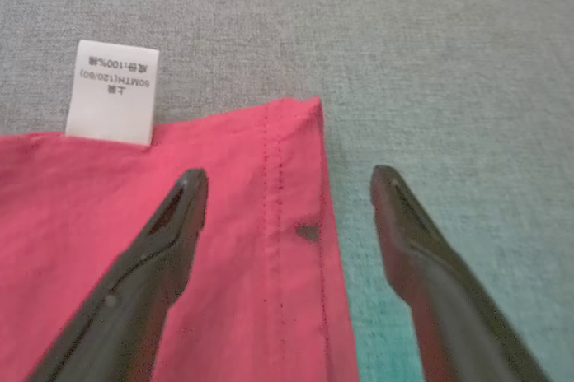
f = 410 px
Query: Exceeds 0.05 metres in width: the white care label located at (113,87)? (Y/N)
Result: N
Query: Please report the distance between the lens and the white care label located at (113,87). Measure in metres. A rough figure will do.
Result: 0.15 metres
